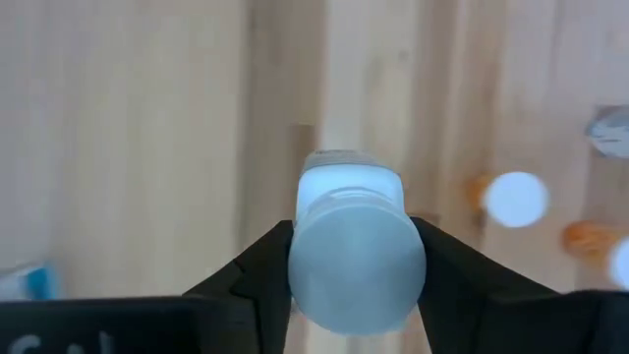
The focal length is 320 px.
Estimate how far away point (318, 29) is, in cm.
33.5
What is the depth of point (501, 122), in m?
0.311
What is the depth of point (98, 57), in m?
0.379
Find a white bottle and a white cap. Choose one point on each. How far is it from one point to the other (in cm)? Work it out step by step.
White bottle: at (357, 259), depth ≈ 8.2 cm
White cap: at (516, 193), depth ≈ 25.0 cm
Difference across the image ≈ 14.8 cm
Depth difference = 25.0 − 8.2 = 16.8 cm
Distance = √(difference across the image² + depth difference²) = √(14.8² + 16.8²) = 22.4 cm
